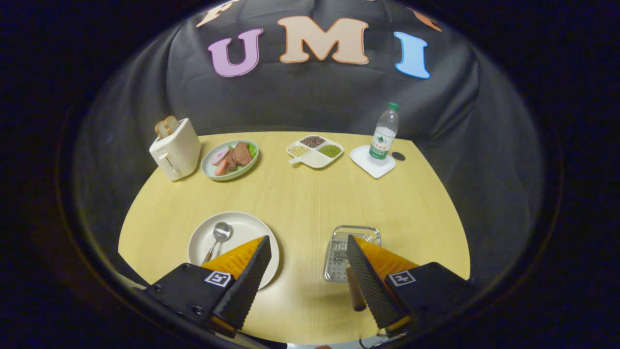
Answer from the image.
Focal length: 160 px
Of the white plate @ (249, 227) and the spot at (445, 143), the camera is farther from the spot at (445, 143).
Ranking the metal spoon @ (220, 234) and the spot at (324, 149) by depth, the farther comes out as the spot at (324, 149).
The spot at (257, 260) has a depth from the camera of ten centimetres.
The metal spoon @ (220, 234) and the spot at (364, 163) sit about forty-seven centimetres from each other.
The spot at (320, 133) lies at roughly sixty-five centimetres from the camera.
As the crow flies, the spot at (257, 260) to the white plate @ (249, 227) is twenty-six centimetres.
